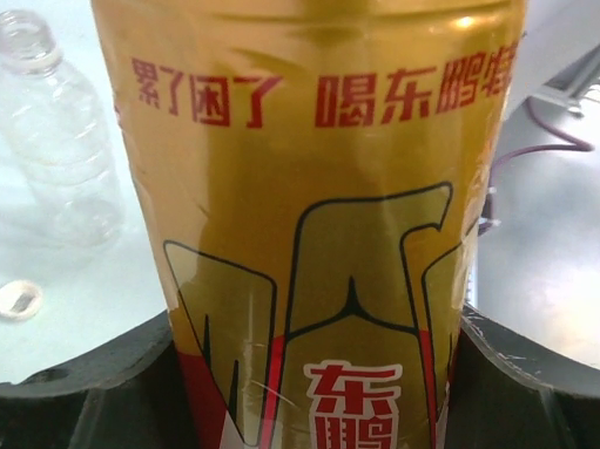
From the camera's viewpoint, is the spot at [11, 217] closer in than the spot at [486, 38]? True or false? false
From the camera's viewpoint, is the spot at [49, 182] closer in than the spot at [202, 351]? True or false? false
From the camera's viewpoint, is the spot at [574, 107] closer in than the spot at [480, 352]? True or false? false
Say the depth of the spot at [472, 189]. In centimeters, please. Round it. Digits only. 7
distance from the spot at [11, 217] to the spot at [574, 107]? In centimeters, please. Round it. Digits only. 75
